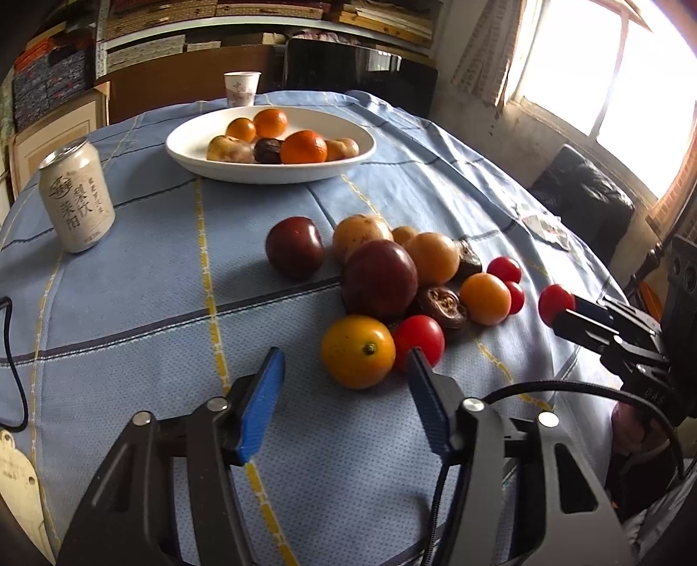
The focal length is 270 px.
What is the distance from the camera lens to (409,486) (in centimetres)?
9.7

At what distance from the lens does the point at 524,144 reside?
3.559ft

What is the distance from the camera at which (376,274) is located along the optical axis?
0.125 meters

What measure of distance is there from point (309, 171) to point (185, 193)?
0.126 meters

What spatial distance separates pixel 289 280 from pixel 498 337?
0.512 feet

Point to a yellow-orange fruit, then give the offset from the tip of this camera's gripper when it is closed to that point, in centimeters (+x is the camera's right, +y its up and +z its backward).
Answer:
(358, 351), offset (0.6, 0.7, 1.5)

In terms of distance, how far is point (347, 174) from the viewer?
292 millimetres

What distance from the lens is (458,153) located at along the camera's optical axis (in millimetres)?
440

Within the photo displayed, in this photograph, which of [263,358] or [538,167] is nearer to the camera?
[263,358]

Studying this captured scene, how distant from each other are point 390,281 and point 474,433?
0.262ft

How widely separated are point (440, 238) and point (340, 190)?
0.435 feet

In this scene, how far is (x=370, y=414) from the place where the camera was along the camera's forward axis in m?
0.126

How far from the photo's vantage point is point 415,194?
29.8 centimetres

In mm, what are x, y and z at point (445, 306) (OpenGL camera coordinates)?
(64, -12, -162)

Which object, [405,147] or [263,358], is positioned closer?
[263,358]

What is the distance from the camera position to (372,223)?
0.180m

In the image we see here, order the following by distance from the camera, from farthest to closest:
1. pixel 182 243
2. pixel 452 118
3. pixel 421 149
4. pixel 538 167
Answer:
pixel 452 118 > pixel 538 167 > pixel 421 149 > pixel 182 243

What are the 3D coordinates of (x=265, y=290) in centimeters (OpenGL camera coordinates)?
(-5.1, -0.2, -16.9)
